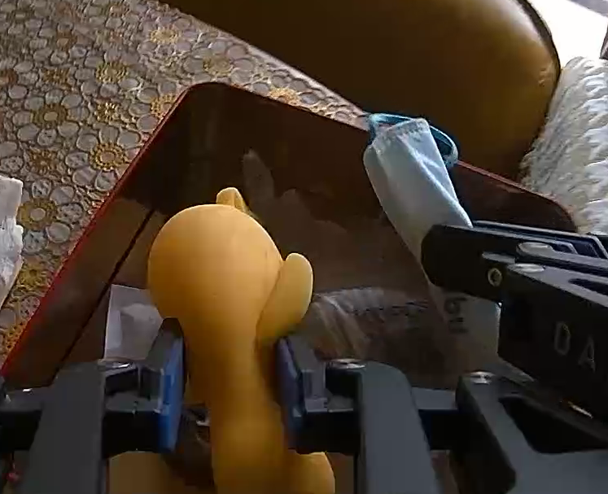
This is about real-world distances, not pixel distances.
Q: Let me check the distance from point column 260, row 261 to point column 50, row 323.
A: 3.5in
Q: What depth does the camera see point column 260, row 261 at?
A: 5.8in
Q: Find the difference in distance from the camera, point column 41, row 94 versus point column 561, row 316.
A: 8.4in
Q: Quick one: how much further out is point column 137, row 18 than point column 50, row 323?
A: 7.0in
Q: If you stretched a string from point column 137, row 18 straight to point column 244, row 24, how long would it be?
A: 10.6in
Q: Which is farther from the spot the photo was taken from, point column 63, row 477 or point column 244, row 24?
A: point column 244, row 24
